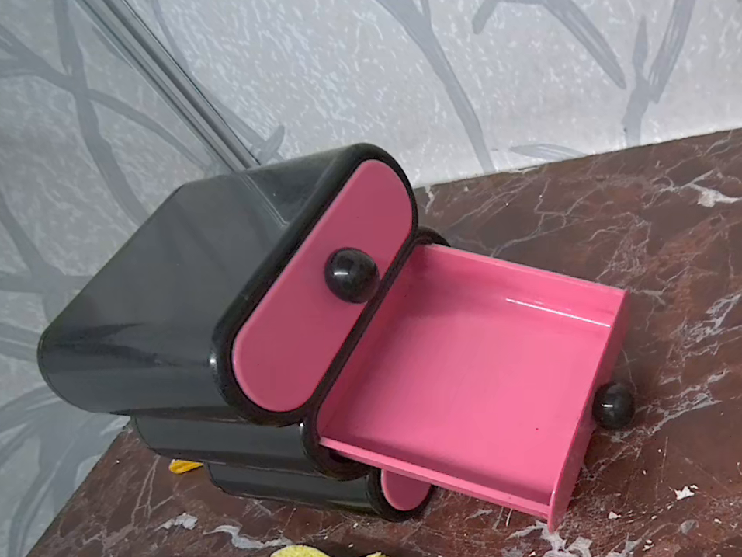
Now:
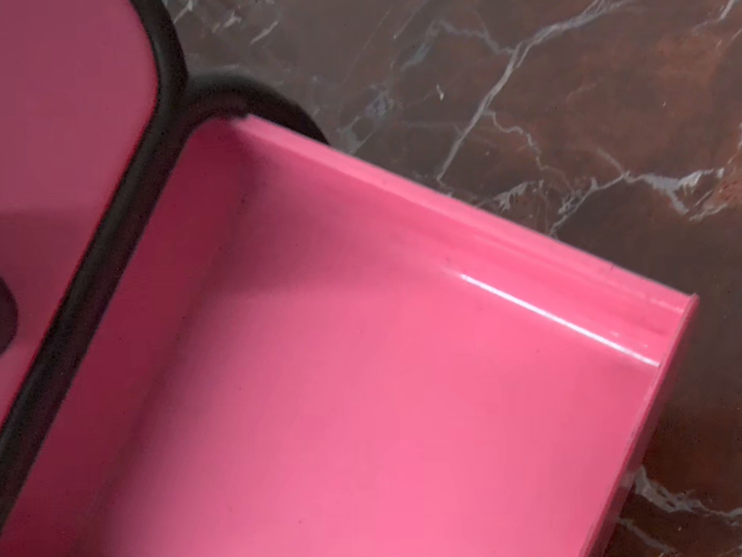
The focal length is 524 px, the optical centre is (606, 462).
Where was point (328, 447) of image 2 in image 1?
[402, 377]
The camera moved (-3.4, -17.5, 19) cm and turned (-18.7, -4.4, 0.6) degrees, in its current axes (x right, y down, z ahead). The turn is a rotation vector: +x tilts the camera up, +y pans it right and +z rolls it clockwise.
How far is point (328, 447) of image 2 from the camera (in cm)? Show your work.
Match in image 1: (402, 377)
Lens distortion: small
Corrected for the turn = (402, 377) rotated by (18.7, 4.4, -0.6) degrees = (425, 192)
Parallax in y = 192 - 447 = -255 px
Pixels from centre = 192 - 462 = -270 px
Depth = (focal length * move down - pixels from centre * move ahead) / parallax = (524 * (-17.5) - (-270) * 19) / (-255) = (-9170 - (-5130)) / (-255) = -4040 / (-255) = 15.8 cm
